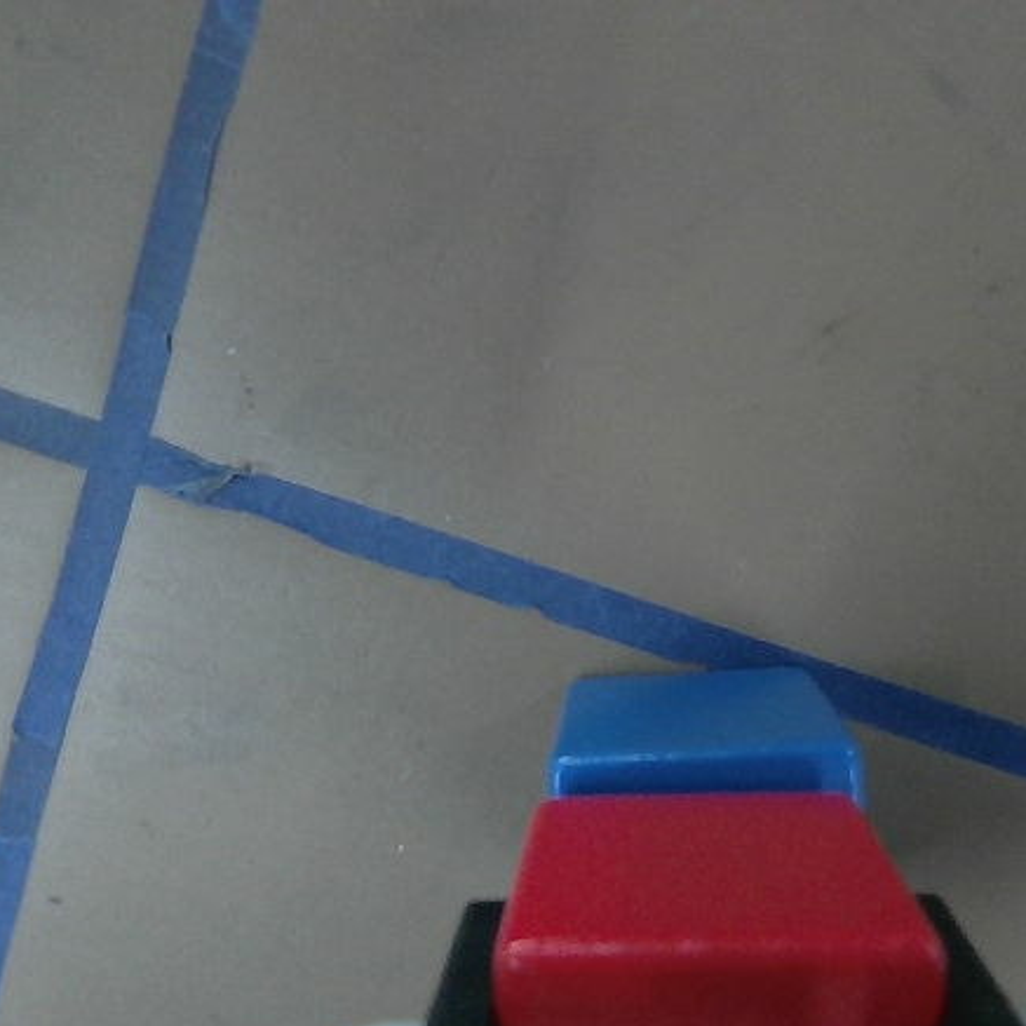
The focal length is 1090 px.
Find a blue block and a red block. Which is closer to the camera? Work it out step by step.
Blue block: pixel (698, 736), depth ~ 17.8 cm
Red block: pixel (724, 942), depth ~ 11.9 cm
Depths: 11.9 < 17.8
Closer to the camera: red block
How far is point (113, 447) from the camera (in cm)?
21.2
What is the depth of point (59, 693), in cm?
21.9
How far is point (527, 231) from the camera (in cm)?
20.6
